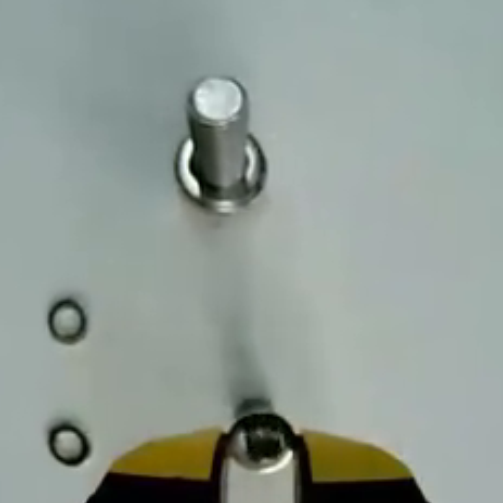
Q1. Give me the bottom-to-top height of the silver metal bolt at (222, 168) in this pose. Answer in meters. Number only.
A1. 0.066

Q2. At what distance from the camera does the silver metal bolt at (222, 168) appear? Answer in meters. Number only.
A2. 0.163

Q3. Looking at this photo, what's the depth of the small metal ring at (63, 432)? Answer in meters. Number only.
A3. 0.168

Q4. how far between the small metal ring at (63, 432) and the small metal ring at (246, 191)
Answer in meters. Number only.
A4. 0.125

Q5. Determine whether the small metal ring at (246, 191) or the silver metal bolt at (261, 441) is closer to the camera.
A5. silver metal bolt

